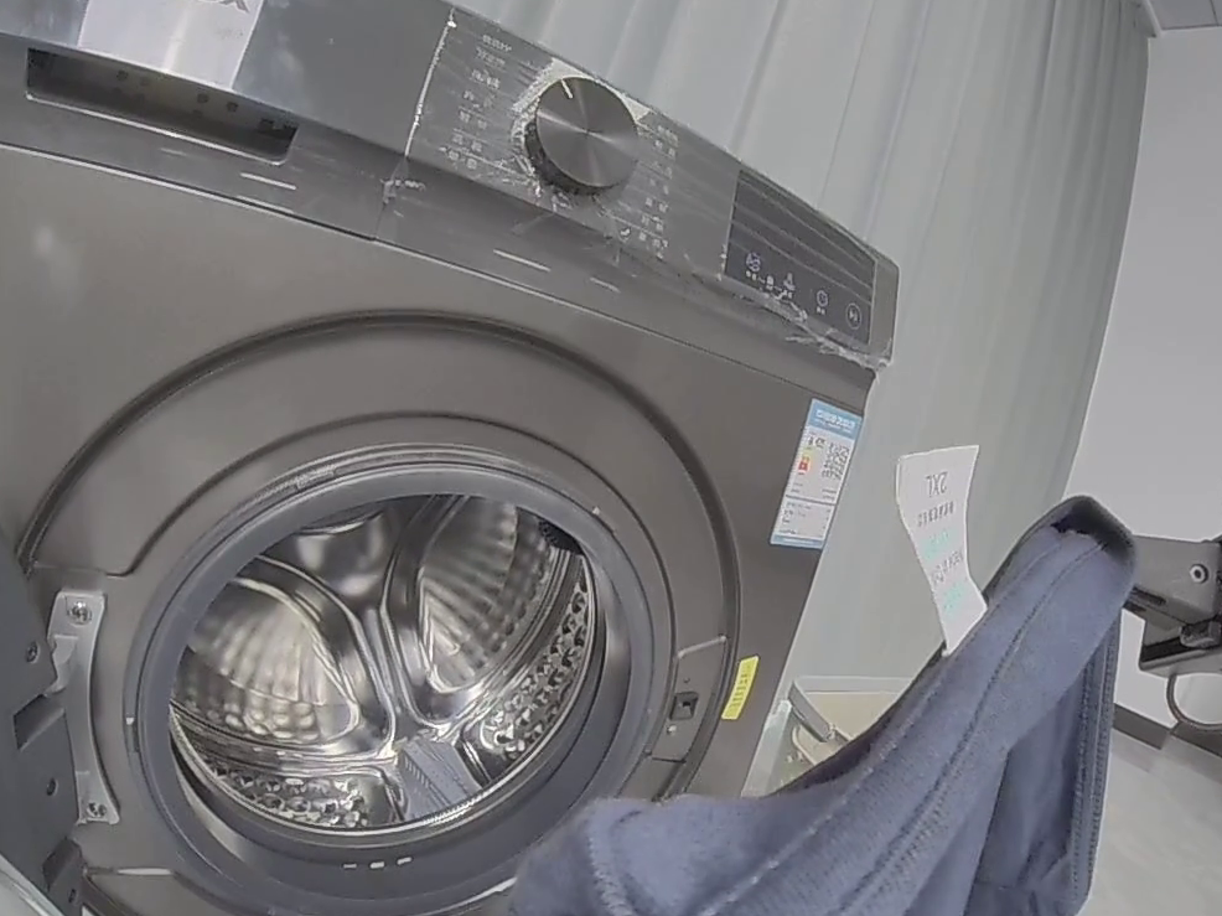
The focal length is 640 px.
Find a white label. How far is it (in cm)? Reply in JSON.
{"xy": [821, 461], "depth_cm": 49.0}
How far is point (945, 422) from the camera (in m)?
1.650
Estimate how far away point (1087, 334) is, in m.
2.110
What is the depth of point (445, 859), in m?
0.414
